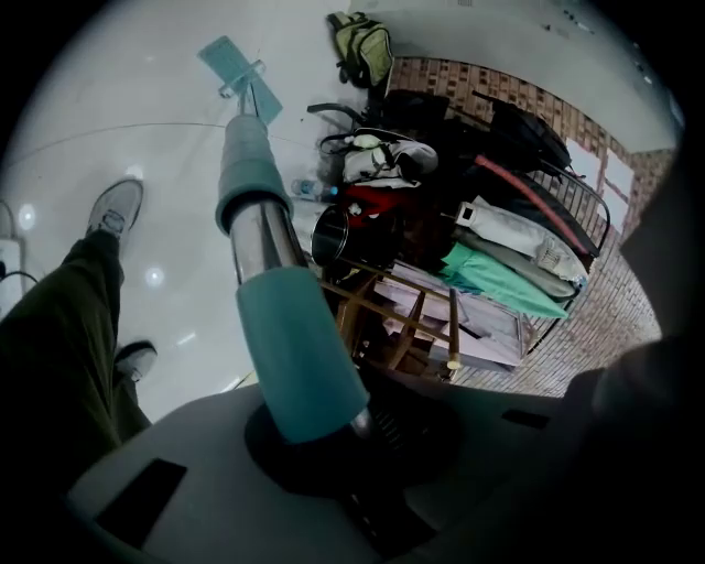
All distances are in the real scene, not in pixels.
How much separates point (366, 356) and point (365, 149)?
1080 mm

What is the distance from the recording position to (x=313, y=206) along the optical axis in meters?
0.528

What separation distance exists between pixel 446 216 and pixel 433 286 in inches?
15.45

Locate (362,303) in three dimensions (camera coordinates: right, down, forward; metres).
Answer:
(0.030, 0.062, 0.466)

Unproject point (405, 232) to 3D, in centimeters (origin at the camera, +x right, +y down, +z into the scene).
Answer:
(34.0, -30.9, 100.8)

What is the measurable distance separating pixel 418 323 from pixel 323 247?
0.484 m

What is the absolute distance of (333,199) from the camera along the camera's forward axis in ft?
2.379

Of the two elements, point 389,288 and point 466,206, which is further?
point 389,288

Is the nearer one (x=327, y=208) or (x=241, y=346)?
(x=327, y=208)

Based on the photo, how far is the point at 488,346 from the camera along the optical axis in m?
0.619

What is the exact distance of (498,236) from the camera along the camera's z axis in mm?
429

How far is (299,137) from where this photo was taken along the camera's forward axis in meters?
0.549

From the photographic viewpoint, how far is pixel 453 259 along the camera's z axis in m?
0.520

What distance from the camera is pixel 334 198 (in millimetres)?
726

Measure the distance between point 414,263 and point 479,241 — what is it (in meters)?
0.550

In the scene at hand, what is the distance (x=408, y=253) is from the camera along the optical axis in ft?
3.441

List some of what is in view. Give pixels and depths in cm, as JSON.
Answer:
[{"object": "wooden rack", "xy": [440, 320], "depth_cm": 77.6}]

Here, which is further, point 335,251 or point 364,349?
point 364,349
